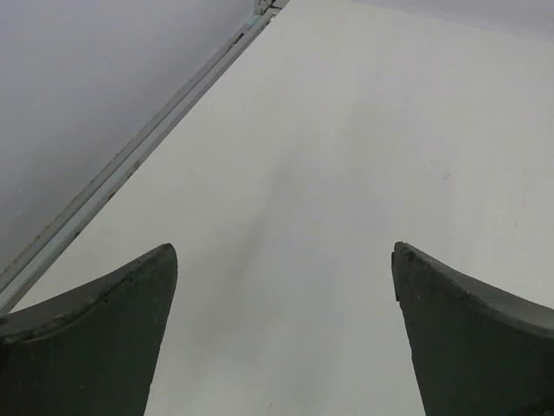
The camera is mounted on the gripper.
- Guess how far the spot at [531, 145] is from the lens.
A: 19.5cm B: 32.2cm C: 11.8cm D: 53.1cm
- B: 32.2cm
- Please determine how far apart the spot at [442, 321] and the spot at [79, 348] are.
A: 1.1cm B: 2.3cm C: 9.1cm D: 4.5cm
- C: 9.1cm
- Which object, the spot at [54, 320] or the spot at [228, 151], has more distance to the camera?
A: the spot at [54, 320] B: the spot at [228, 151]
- B: the spot at [228, 151]
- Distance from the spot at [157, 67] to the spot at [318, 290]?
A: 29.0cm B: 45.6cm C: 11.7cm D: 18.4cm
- A: 29.0cm
